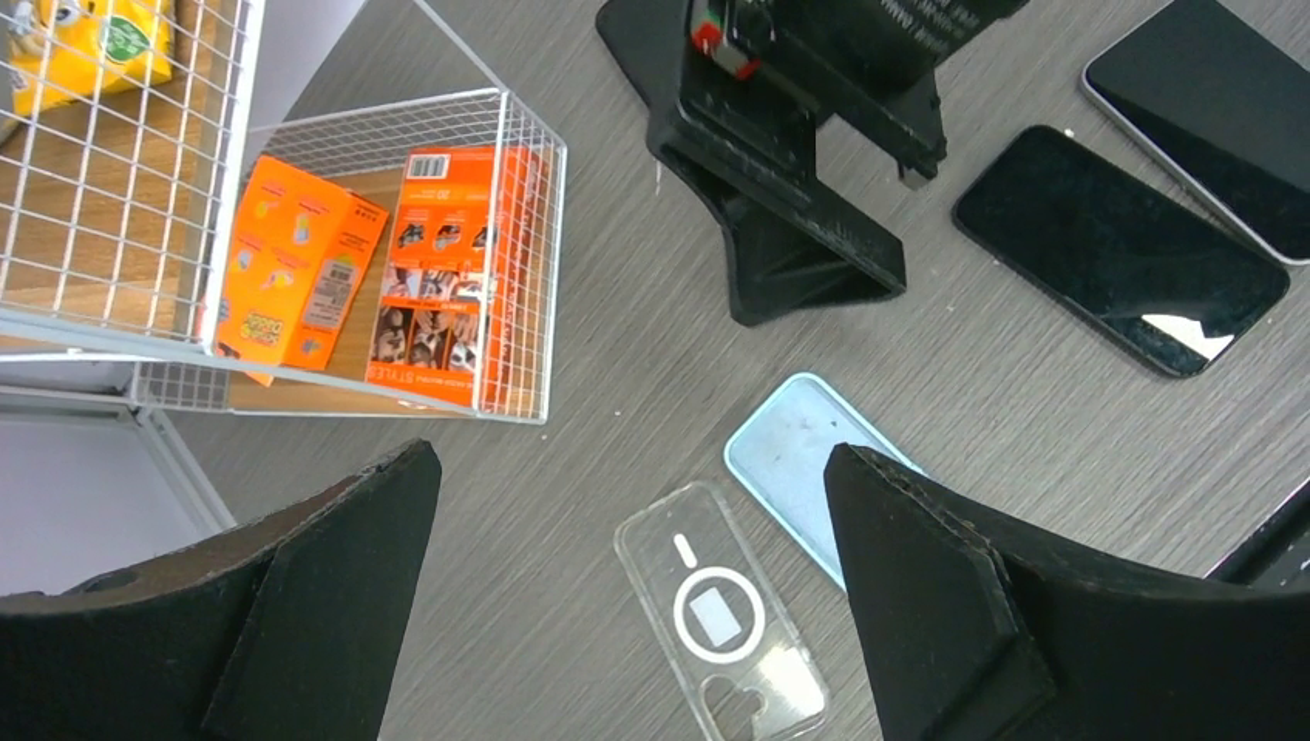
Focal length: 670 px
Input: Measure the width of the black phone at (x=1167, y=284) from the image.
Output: 7.4 cm.
